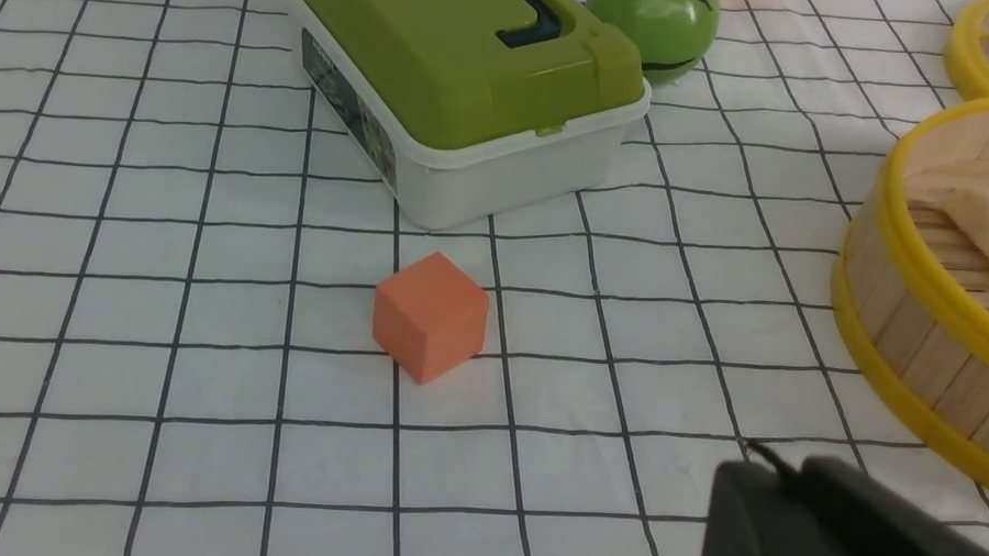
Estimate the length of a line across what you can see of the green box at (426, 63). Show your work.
Real size ≈ 14.8 cm
Edges: (322, 93), (593, 16)
Apparent size = √((593 − 322)² + (93 − 16)²) = 282 px
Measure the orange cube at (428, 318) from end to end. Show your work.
Real size ≈ 5.0 cm
Edges: (383, 347), (479, 286)
Apparent size = √((479 − 383)² + (347 − 286)²) = 114 px
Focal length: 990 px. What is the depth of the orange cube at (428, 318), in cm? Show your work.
Depth = focal length × real size ÷ apparent size = 990 × 5.0 ÷ 114 = 43.4 cm
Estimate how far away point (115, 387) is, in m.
0.415
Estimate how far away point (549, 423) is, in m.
0.420
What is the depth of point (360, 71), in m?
0.480
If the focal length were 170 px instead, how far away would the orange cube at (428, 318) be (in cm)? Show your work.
Depth = focal length × real size ÷ apparent size = 170 × 5.0 ÷ 114 = 7.5 cm
